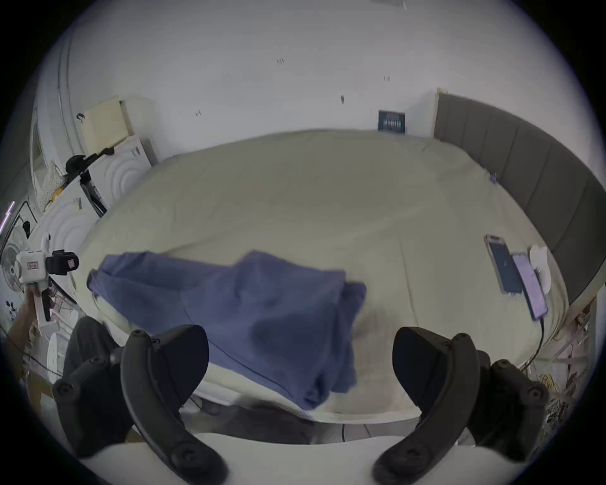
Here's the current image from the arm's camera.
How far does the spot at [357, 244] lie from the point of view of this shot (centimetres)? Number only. 29.5
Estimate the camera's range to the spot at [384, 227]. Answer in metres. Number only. 0.312
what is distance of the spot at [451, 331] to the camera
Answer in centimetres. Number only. 17.3
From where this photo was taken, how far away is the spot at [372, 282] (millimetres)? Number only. 246
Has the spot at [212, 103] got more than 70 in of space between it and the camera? nope
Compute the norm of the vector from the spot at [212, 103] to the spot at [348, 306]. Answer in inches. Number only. 53.6
